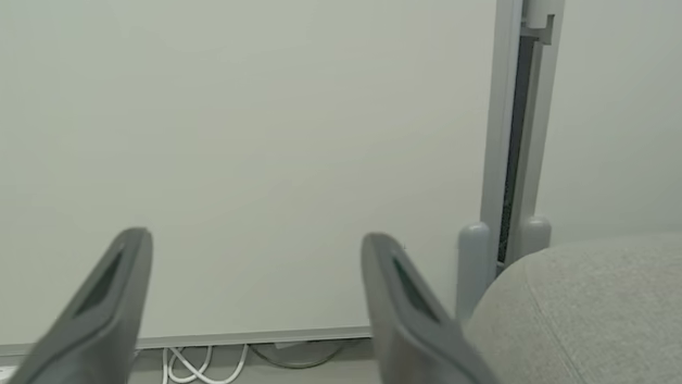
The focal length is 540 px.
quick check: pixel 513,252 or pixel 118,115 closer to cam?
Pixel 118,115
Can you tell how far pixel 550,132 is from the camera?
Roughly 711 mm
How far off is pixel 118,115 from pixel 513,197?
Roughly 529 mm
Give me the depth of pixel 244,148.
Roughly 674 mm
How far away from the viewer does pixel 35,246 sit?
Roughly 698 mm
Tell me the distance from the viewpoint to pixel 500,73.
Roughly 673 mm
